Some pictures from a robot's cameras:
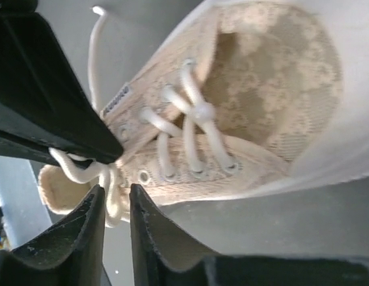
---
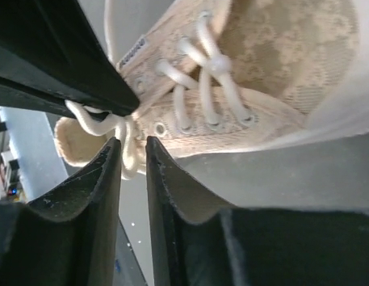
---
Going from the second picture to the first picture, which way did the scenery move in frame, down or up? down
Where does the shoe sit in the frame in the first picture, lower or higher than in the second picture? lower
